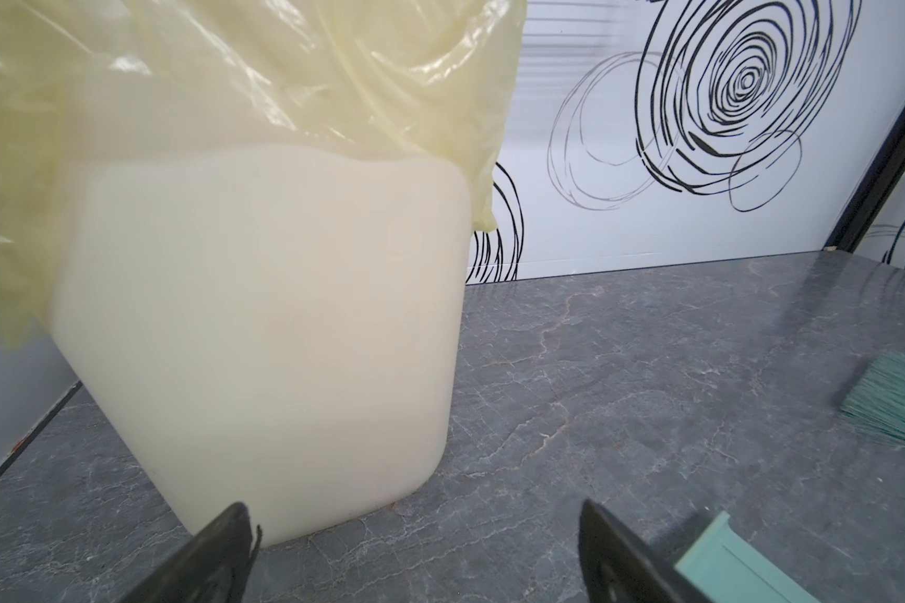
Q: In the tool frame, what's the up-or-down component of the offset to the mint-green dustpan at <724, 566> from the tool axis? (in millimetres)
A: 124 millimeters down in the tool frame.
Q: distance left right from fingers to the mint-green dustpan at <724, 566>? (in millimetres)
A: For the mint-green dustpan at <724, 566>: 181 millimeters to the right.
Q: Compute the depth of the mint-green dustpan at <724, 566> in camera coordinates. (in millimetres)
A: 203 millimeters.
